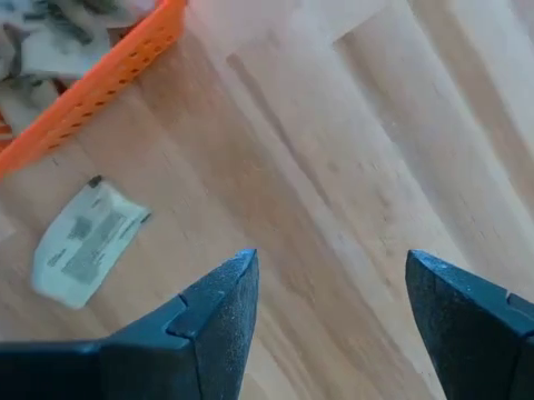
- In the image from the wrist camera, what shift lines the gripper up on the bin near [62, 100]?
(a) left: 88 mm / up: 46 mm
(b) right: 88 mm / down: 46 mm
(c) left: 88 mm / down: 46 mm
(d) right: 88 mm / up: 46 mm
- a
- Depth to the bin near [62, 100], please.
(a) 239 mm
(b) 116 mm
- b
